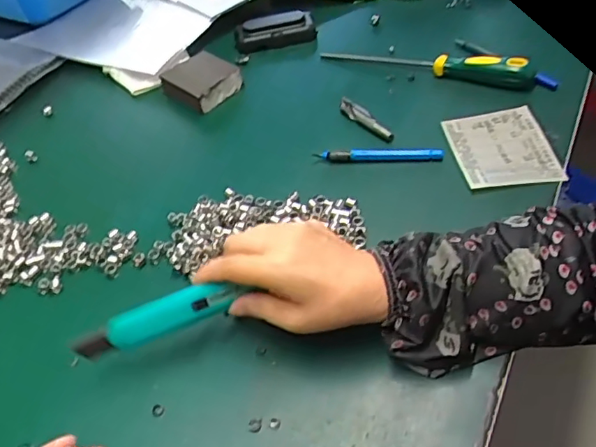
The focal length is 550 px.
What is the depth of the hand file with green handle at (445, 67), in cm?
63.3
